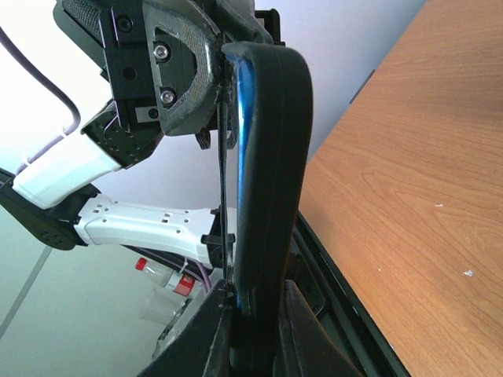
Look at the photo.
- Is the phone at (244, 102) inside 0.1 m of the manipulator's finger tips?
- Yes
